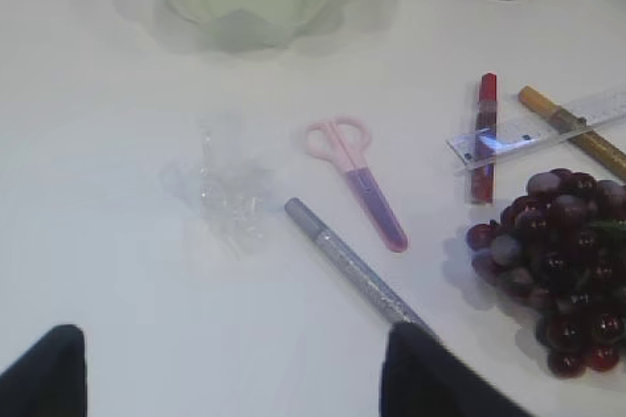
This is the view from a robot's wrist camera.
**which is closer to the gripper fingertips, the grey glue pen at column 354, row 270 or the gold glue pen at column 581, row 140? Answer in JSON.**
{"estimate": "grey glue pen"}

**Which horizontal side of the red glue pen at column 487, row 119 does the robot's hand occupy in the photo? Answer in JSON.**
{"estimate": "left"}

**On screen, is the red glue pen at column 487, row 119 positioned down or up compared with the grey glue pen at column 354, row 270? Answer in JSON.**
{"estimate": "up"}

**Would moving the gripper ahead by 0.7m leave its fingertips short of the red glue pen at column 487, row 119? Answer in JSON.**
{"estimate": false}

